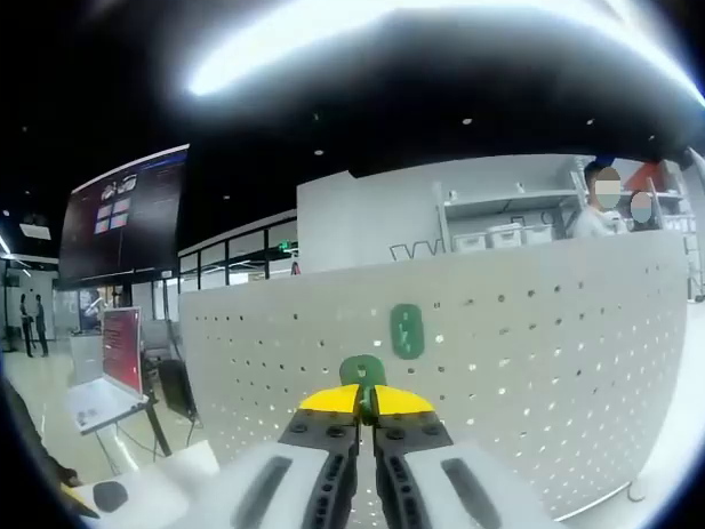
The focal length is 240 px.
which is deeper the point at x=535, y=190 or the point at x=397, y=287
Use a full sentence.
Between the point at x=397, y=287 and the point at x=535, y=190, the one that lies farther from the camera is the point at x=535, y=190.
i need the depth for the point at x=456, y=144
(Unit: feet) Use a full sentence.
The camera sees the point at x=456, y=144 at a depth of 7.8 ft.
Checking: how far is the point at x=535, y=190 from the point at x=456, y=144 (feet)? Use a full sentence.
Taking depth into account, the point at x=535, y=190 and the point at x=456, y=144 are 3.6 ft apart.
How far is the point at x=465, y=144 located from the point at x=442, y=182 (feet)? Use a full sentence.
As the crow flies, the point at x=465, y=144 to the point at x=442, y=182 is 1.9 ft.
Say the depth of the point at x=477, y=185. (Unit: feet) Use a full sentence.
The point at x=477, y=185 has a depth from the camera of 8.0 ft.
